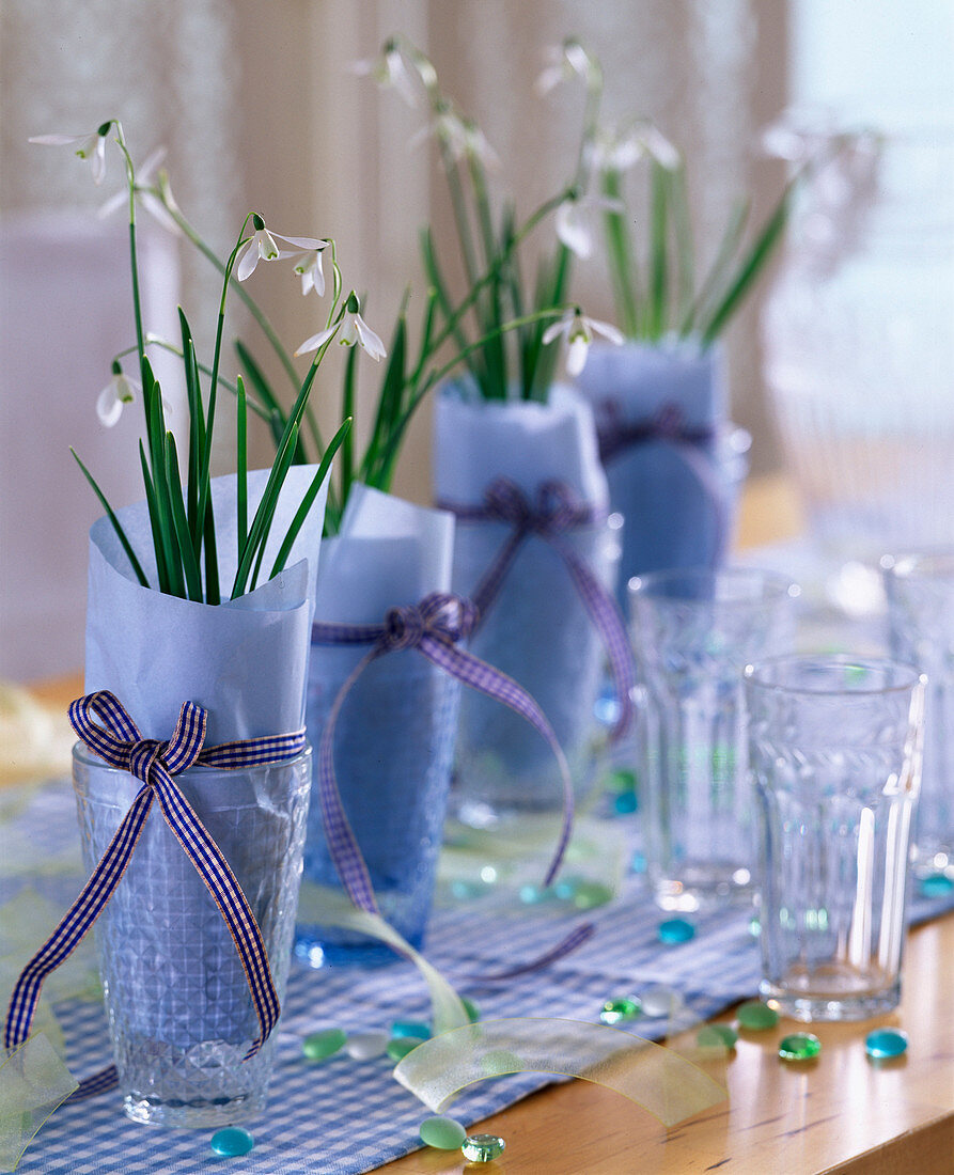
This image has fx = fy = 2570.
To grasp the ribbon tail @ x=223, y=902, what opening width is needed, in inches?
0.3 inches.

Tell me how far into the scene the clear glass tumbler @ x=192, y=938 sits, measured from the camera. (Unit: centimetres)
85.1 centimetres.

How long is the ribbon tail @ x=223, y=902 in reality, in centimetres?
9.1 centimetres.

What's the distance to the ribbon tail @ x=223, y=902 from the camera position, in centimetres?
82.8 centimetres.

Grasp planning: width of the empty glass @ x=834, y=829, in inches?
2.1 inches.

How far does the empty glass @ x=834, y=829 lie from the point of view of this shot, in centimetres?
93.5 centimetres.

